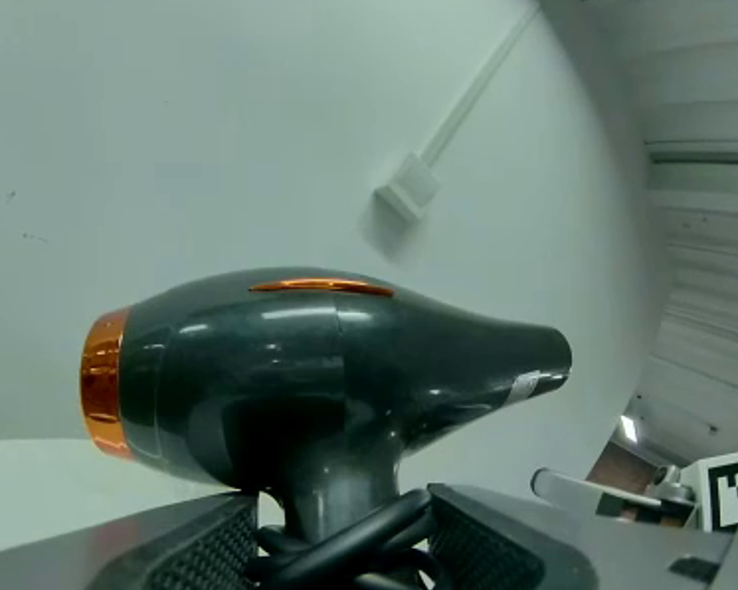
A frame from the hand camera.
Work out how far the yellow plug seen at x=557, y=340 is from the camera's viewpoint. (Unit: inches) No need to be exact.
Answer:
no yellow plug in this image
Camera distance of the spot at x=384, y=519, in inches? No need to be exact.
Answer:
3
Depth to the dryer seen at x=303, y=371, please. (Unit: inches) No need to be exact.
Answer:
4
